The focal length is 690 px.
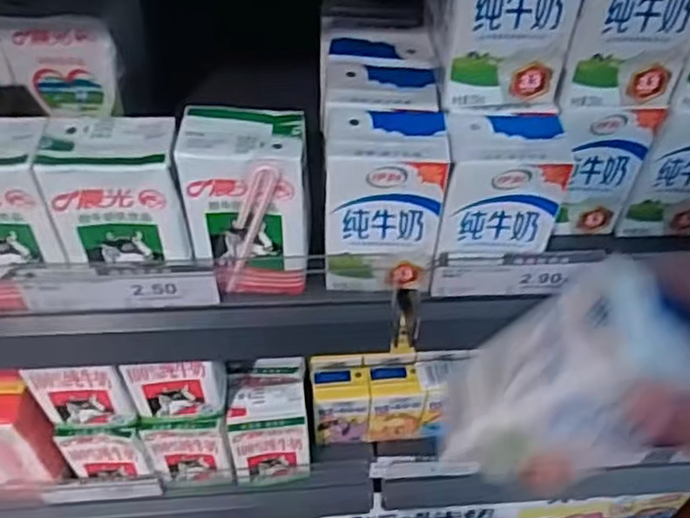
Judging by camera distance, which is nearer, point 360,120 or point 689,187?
point 360,120

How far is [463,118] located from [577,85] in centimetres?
6.5

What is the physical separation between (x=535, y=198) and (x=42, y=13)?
12.44 inches

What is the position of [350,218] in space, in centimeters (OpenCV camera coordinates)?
(0.3, -2.3, 38.9)

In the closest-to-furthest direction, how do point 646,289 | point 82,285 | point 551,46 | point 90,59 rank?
point 646,289 → point 551,46 → point 82,285 → point 90,59

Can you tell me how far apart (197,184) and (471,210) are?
0.494 feet

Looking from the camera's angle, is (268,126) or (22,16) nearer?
(268,126)

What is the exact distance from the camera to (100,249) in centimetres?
38.8

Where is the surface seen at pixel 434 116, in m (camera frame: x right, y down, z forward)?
(0.049, -0.079, 0.381)

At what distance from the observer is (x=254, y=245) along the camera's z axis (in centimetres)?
40.0

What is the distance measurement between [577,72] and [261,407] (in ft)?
1.171

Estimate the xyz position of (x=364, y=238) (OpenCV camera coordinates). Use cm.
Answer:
(1.1, -1.2, 40.1)

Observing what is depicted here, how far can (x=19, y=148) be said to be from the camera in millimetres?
352

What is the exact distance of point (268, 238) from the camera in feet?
1.296

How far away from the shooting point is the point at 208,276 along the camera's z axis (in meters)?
0.407

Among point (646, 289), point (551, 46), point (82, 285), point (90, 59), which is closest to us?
point (646, 289)

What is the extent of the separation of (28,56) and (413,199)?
273 millimetres

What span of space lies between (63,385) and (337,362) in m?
0.232

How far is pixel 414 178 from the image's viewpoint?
365 millimetres

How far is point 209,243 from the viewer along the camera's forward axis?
15.68 inches

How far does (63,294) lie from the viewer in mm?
408

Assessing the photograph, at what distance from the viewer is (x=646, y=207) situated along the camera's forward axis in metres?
0.451
